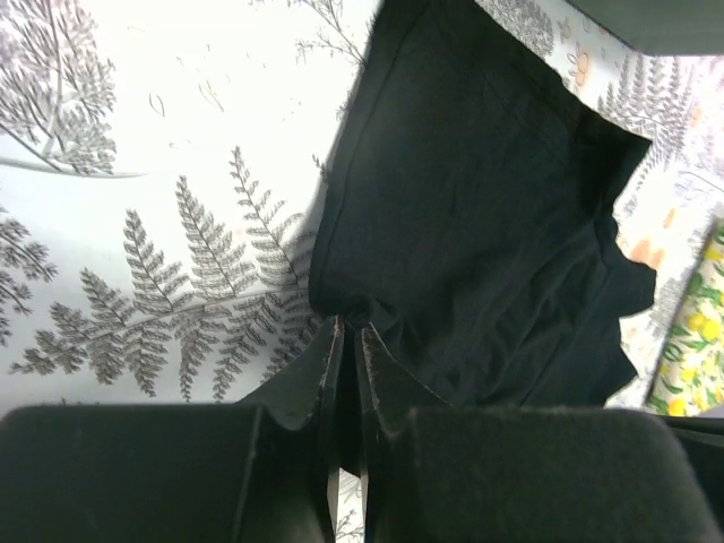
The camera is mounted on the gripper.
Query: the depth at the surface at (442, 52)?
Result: 175 mm
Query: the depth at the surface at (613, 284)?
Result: 296 mm
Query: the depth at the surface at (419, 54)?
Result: 168 mm
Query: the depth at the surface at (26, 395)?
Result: 125 mm
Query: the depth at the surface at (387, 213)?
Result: 181 mm
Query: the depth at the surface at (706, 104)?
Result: 349 mm
